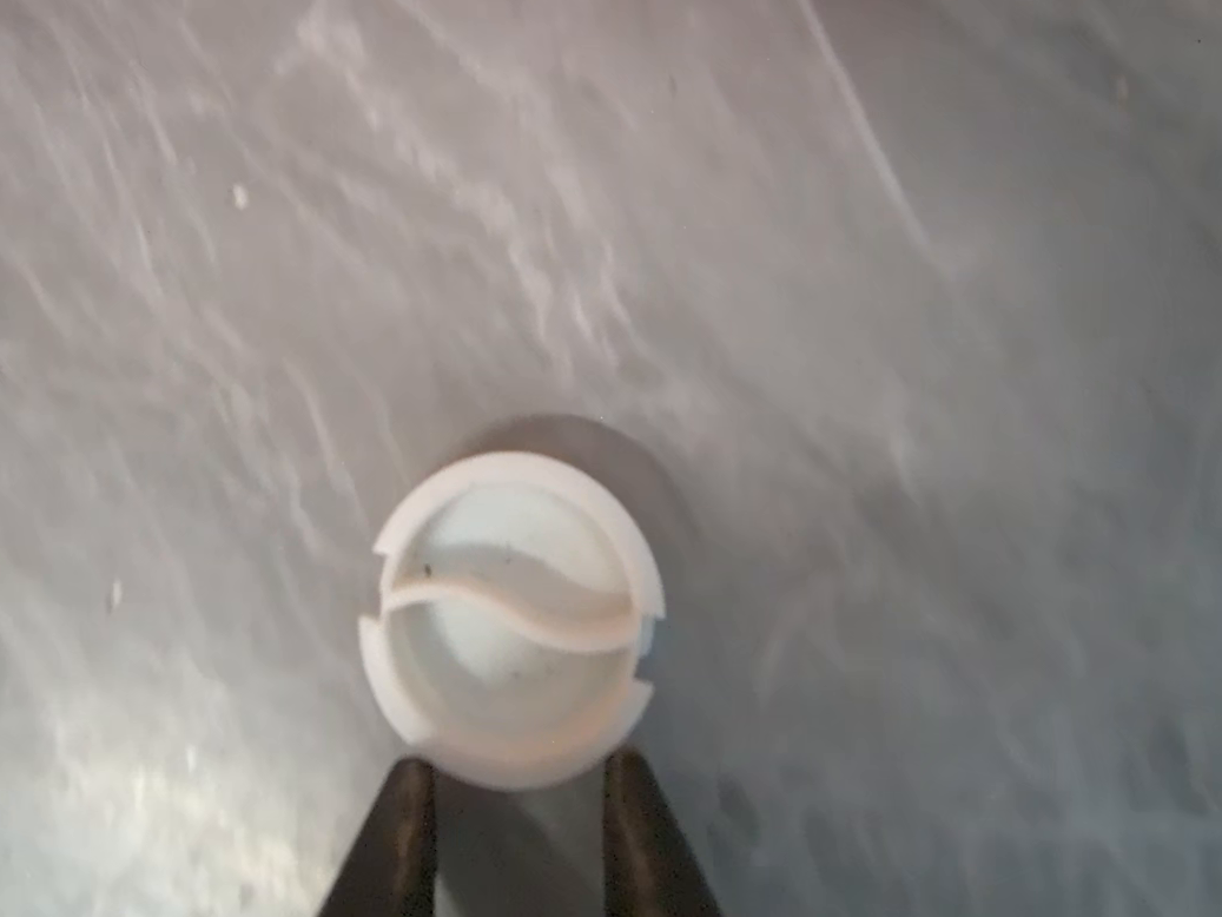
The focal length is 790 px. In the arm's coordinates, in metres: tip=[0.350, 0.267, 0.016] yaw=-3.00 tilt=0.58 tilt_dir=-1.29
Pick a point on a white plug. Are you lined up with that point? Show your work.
White plug: pixel (516, 622)
Spot straight below the gripper: (525, 799)
Offset right in the image ≈ -0.001 m
Offset up in the image ≈ 0.020 m
Image right, in the arm's axes = (cos(yaw), sin(yaw)) = (cos(-3.00), sin(-3.00)) = (-0.990, -0.141)
Image up, in the arm's axes = (-sin(yaw), cos(yaw)) = (0.141, -0.990)
Move = offset right × image right + offset up × image up = -0.001 × (-0.990, -0.141) + 0.020 × (0.141, -0.990) = (0.004, -0.020) m
Target = tip + move = (0.350, 0.267) + (0.004, -0.020) = (0.354, 0.247) m
Distance to move = √(0.004² + (-0.020)²) = 0.02040 m
Lined up (within 0.02 m)? 0.02040 ≥ 0.02, so no
